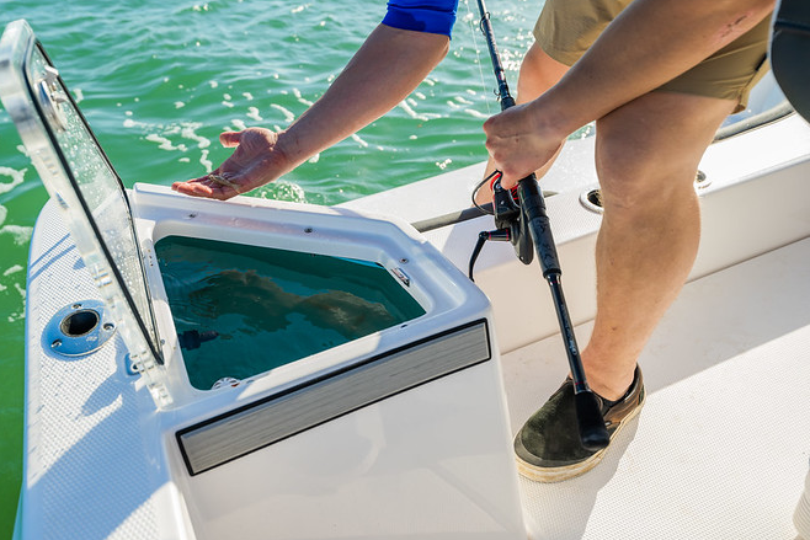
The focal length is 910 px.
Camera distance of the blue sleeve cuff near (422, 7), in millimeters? 1677 millimeters
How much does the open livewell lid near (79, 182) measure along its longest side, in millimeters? 448 millimeters
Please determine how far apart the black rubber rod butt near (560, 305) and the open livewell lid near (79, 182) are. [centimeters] 73.8 centimeters
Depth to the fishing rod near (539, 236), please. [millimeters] 1448 millimeters
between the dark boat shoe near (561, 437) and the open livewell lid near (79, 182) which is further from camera the dark boat shoe
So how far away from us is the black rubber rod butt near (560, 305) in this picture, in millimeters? 1380 millimeters
